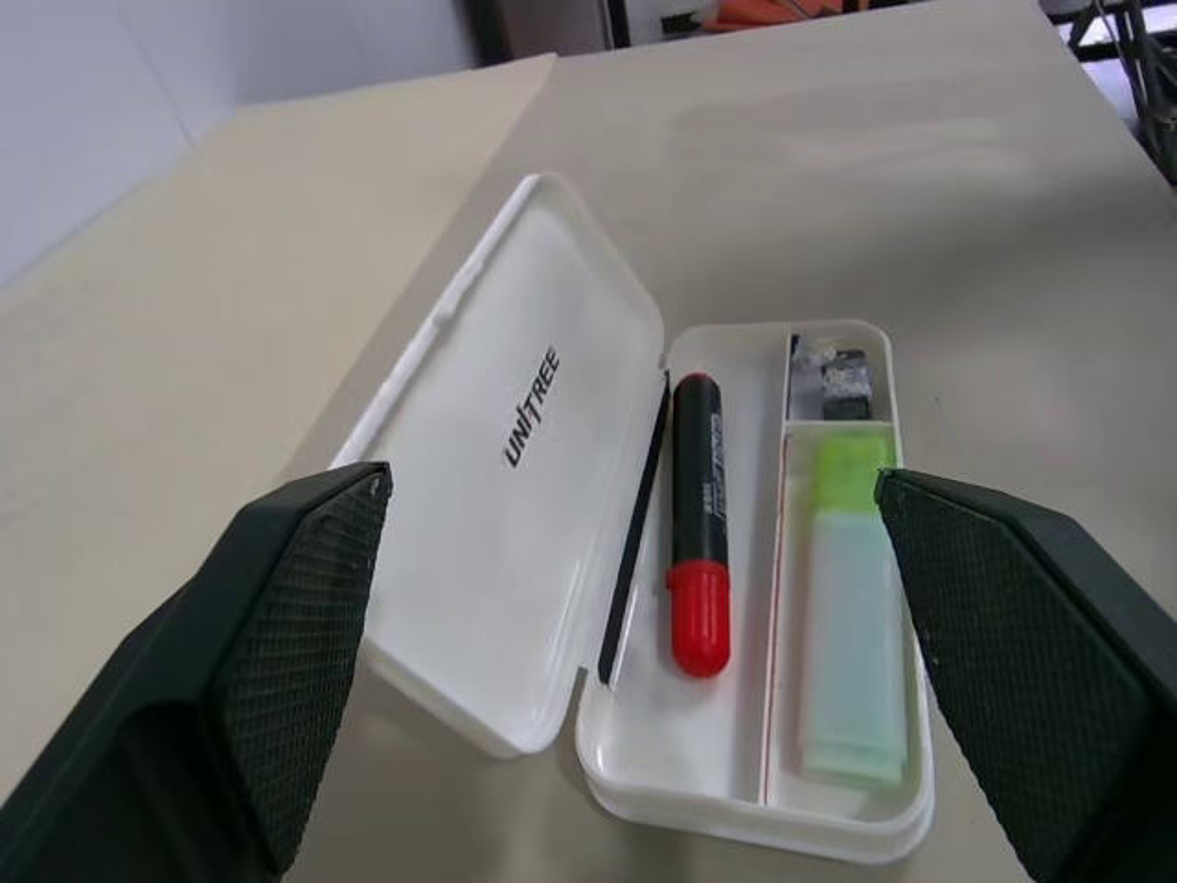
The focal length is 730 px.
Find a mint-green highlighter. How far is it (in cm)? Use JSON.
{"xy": [852, 694], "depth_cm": 19.3}
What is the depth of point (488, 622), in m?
0.196
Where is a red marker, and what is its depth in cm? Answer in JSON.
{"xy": [696, 580], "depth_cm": 21.7}
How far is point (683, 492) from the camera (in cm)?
24.5
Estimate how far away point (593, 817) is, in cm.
19.0
